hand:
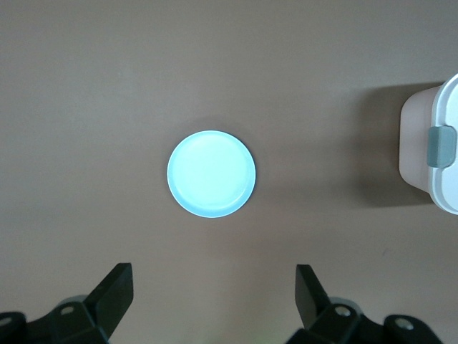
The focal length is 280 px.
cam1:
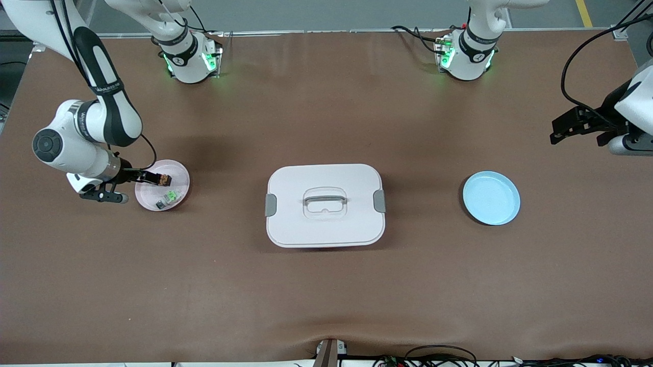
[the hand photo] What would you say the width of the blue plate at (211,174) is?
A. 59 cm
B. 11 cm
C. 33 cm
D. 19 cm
D
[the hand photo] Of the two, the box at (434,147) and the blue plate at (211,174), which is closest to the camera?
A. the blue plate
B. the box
B
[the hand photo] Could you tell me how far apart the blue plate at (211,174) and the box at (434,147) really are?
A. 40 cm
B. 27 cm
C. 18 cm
A
